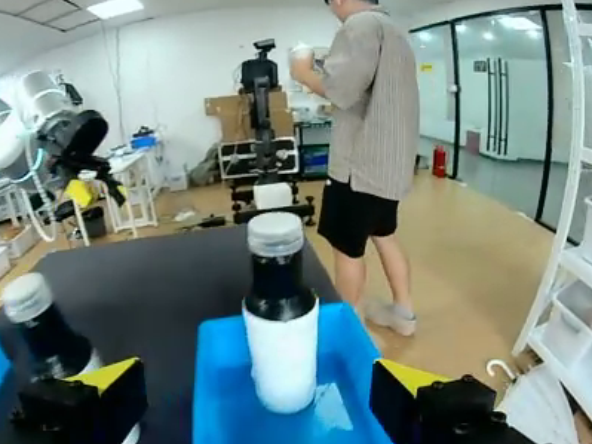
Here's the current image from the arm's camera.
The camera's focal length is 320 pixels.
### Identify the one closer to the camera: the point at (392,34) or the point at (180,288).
the point at (180,288)

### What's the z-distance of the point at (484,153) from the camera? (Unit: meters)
roughly 3.48 m

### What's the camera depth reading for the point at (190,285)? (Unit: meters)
roughly 0.51 m

